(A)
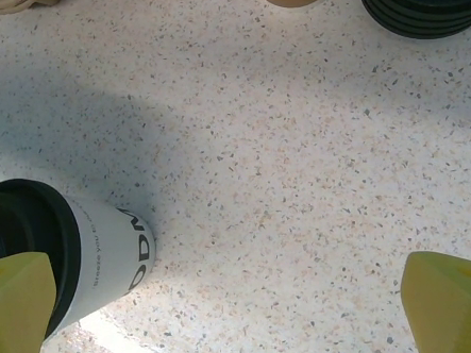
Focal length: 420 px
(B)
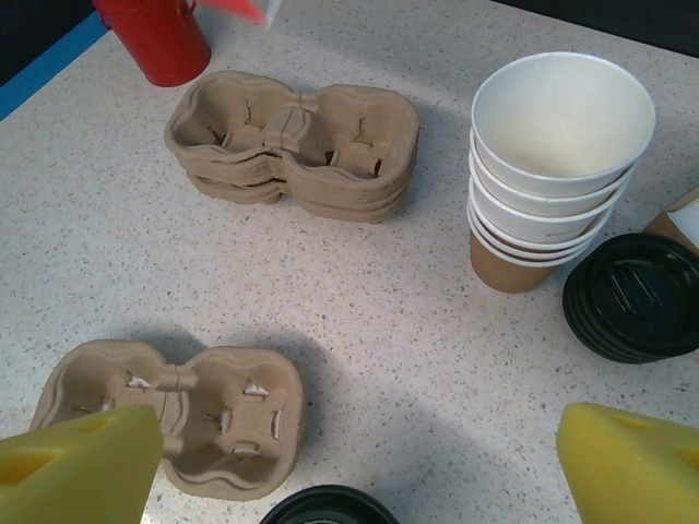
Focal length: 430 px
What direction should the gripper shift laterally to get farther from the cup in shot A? Right.
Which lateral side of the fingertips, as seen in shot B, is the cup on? Right.
